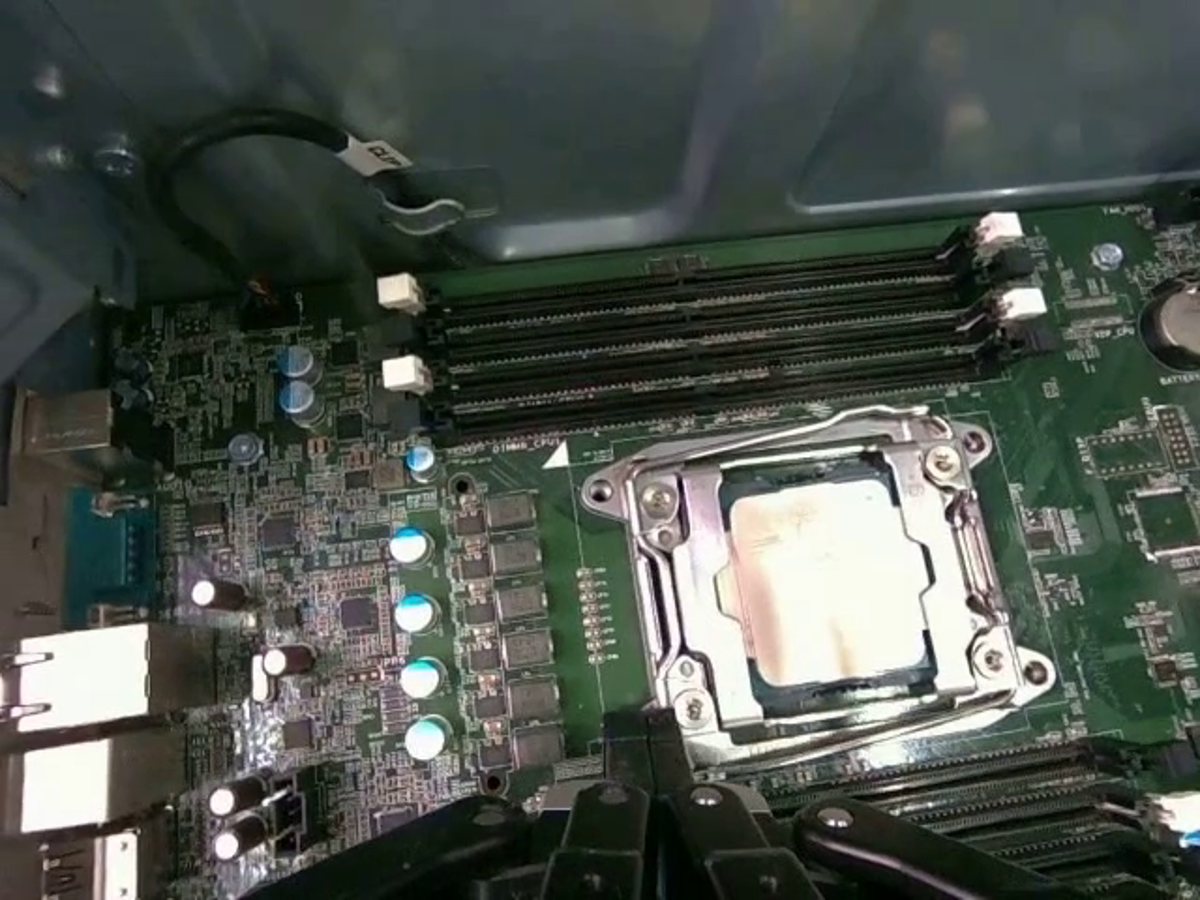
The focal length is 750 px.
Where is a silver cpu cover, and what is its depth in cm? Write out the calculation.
Pixel: (827, 617)
Endpoints: (641, 618), (988, 554)
Size in pixels = sqrt((988 - 641)^2 + (618 - 554)^2) = 353 px
True size: about 8.3 cm
Distance from the camera = focal length * true size / size in pixels = 750 * 8.3 / 353 = 17.6 cm
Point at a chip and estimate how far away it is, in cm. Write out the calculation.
Pixel: (510, 510)
Endpoints: (486, 511), (533, 511)
Size in pixels = 533 - 486 = 47 px
True size: about 1.1 cm
Distance from the camera = focal length * true size / size in pixels = 750 * 1.1 / 47 = 17.6 cm
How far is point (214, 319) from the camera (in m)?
0.183
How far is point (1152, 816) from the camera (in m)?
0.153
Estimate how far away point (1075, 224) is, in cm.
20.3
